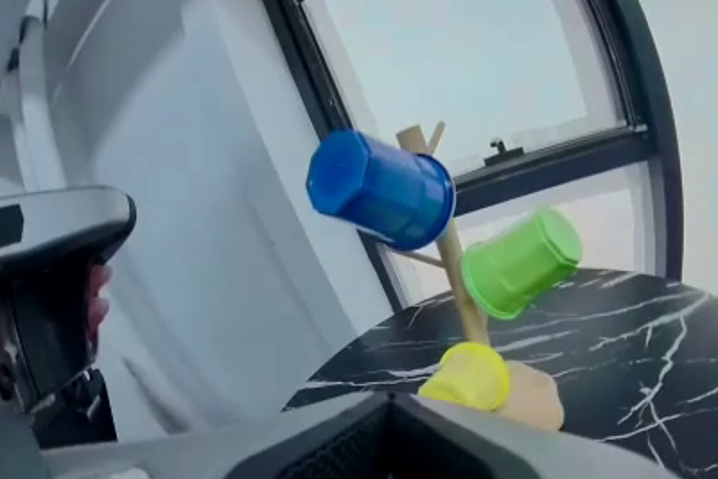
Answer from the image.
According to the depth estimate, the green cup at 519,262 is 7 inches from the camera.
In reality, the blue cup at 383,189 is 2 inches wide.
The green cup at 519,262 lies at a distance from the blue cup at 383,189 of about 4 inches.
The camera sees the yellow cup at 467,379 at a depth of 8 inches.
